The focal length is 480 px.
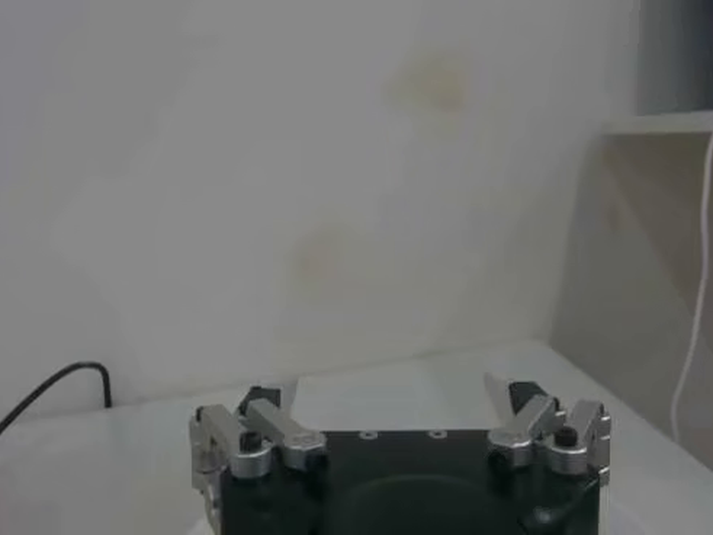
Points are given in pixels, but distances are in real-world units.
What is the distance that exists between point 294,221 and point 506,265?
0.871 feet

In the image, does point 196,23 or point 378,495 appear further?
point 196,23

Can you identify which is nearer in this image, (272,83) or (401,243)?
(272,83)

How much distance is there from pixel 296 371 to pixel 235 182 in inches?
9.17

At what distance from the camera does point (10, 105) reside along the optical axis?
491 millimetres

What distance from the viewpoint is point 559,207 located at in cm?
58.5

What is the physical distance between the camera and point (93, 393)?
21.67 inches

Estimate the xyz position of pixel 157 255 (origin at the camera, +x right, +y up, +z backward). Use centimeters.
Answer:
(-21.8, 1.3, -53.0)

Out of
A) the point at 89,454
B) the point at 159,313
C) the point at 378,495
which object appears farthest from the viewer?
the point at 159,313

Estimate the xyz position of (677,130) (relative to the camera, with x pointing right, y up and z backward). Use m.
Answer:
(0.309, 0.132, -0.450)

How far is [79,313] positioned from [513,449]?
1.724 ft

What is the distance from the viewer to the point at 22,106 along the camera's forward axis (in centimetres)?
49.2

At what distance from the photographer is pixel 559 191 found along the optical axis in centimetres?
58.1

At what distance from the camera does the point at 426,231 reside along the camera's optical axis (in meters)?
0.567

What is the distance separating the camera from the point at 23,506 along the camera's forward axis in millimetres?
405

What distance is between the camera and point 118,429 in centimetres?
50.5

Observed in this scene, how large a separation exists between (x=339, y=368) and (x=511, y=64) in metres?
0.407

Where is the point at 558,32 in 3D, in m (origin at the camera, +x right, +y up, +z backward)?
(0.230, 0.266, -0.538)

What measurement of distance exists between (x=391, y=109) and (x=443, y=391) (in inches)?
12.33

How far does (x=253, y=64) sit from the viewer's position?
500 mm

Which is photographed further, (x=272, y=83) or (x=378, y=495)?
(x=272, y=83)

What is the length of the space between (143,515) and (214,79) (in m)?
0.409

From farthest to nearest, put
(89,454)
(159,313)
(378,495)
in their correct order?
(159,313) > (89,454) > (378,495)
